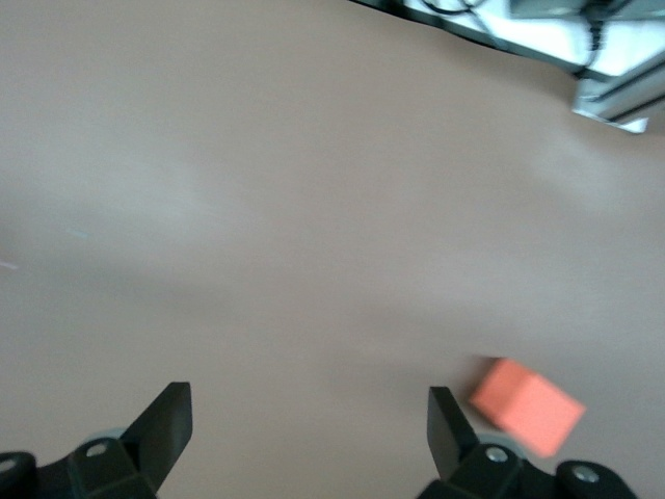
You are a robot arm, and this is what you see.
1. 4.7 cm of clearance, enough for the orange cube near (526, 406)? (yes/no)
no
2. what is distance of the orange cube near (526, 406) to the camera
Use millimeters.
~388 mm
